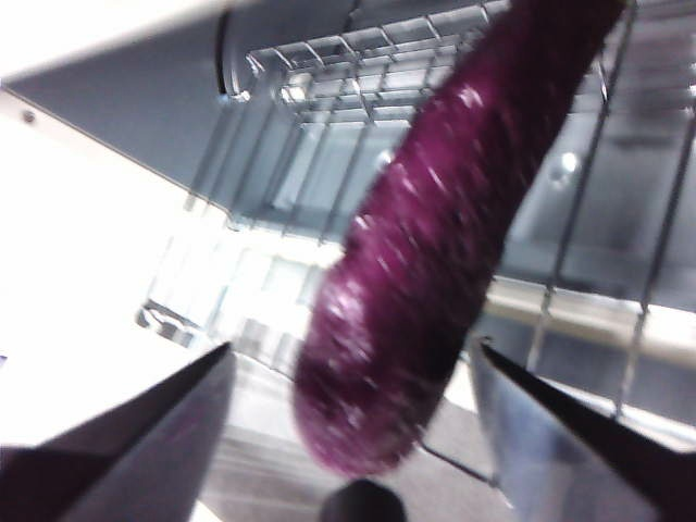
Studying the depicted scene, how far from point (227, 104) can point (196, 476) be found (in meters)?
0.240

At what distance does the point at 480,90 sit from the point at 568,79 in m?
0.024

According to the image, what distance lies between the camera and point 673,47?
18.6 cm

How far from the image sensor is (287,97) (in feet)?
1.032

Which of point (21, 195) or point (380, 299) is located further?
point (21, 195)

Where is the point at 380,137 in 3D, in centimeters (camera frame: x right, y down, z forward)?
(1.3, -6.8, 27.2)

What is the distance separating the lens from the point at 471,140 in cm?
11.0

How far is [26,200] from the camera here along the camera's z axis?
0.249 meters

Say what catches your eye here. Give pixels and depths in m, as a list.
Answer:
- eggplant (435, 250): 0.112 m

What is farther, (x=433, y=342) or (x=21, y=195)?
(x=21, y=195)

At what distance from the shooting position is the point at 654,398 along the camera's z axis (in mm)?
143

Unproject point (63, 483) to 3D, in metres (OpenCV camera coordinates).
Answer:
(-0.038, 0.029, 0.063)

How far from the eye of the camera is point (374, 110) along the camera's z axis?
10.94 inches

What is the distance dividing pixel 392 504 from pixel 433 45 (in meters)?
0.211

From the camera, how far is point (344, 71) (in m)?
0.285

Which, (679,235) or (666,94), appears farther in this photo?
(666,94)

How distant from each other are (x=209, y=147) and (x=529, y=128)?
0.220 metres

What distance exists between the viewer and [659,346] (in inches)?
5.82
